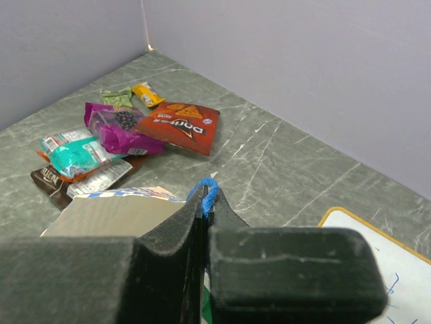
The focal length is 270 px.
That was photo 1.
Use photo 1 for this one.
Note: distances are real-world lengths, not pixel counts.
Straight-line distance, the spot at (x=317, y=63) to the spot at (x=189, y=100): thirty-seven centimetres.
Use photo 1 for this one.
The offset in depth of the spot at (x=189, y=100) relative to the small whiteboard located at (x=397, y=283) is thirty-nine centimetres.
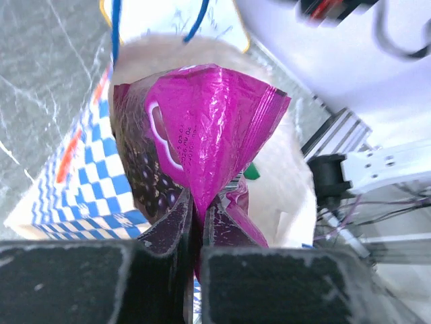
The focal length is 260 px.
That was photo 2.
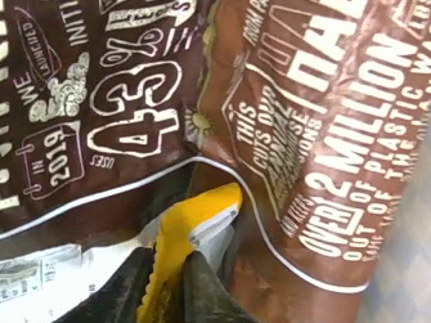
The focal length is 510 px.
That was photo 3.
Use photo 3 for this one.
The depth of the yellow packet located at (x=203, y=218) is thirteen centimetres.
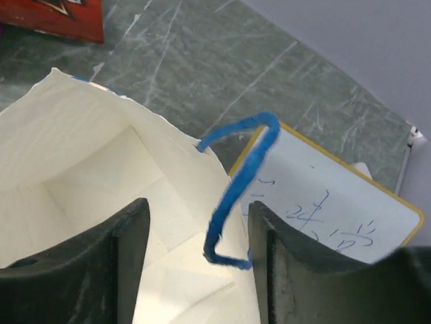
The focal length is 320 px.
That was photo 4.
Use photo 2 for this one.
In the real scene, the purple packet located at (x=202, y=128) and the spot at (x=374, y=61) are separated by sixty-two centimetres, point to point.
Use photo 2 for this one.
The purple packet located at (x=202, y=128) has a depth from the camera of eleven centimetres.
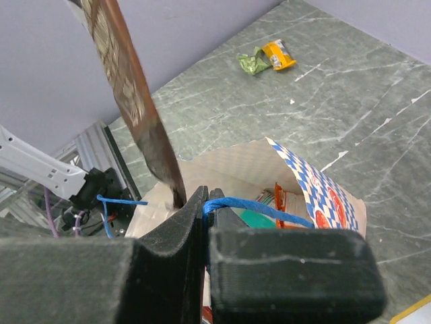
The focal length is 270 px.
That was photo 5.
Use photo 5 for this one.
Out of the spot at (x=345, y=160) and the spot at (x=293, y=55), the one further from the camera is the spot at (x=293, y=55).
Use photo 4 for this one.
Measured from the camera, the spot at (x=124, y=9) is fifty-four centimetres away.
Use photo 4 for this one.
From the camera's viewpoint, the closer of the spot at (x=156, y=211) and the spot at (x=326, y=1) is the spot at (x=156, y=211).
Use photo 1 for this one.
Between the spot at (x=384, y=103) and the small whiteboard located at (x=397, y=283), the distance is thirty-seven centimetres.
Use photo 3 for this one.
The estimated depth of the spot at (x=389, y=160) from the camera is twelve centimetres.
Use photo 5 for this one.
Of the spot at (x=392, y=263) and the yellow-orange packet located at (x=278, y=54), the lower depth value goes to the spot at (x=392, y=263).
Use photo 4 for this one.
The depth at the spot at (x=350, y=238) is forty-eight centimetres.
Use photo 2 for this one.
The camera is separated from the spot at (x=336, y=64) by sixty-three centimetres.
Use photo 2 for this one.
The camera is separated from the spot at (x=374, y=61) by fifty-seven centimetres.
